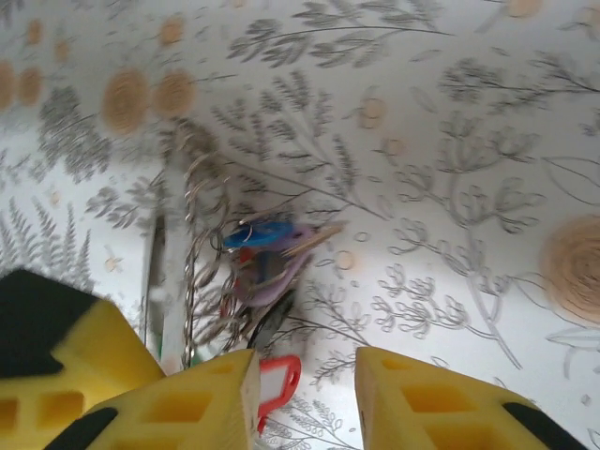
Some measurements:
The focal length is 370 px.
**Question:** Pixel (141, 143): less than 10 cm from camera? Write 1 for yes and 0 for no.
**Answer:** 0

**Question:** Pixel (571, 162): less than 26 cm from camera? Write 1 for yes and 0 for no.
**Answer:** 1

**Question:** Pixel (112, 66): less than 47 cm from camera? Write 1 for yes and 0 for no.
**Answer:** 1

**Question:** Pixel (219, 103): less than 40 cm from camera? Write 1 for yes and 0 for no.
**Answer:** 1

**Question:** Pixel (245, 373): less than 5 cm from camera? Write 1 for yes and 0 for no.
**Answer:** 0

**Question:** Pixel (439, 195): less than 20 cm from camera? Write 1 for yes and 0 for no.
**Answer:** 1

